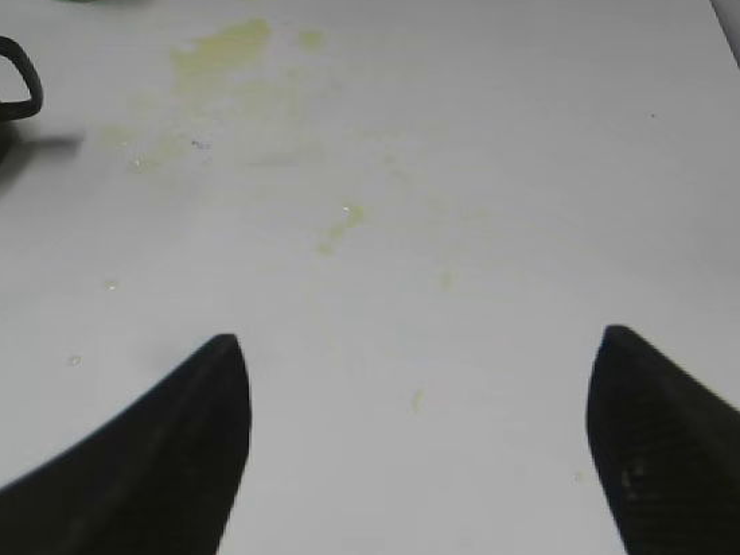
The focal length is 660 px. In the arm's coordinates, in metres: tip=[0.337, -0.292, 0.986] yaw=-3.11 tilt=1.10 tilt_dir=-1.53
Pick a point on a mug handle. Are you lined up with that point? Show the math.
Mug handle: at (7, 47)
Spot straight below the gripper: below the picture
Offset right in the picture ≈ -0.233 m
Offset up in the picture ≈ 0.271 m
Picture right, in the arm's axes = (cos(yaw), sin(yaw)) = (cos(-3.11), sin(-3.11)) = (-1.000, -0.032)
Picture up, in the arm's axes = (-sin(yaw), cos(yaw)) = (0.032, -1.000)
Move = offset right * picture right + offset up * picture up = -0.233 * (-1.000, -0.032) + 0.271 * (0.032, -1.000) = (0.242, -0.264) m
New position = tip + move = (0.337, -0.292) + (0.242, -0.264) = (0.579, -0.556) m
Distance to move = sqrt(0.242^2 + (-0.264)^2) = 0.358 m
Lined up (within 0.02 m)? 0.358 >= 0.02, so no
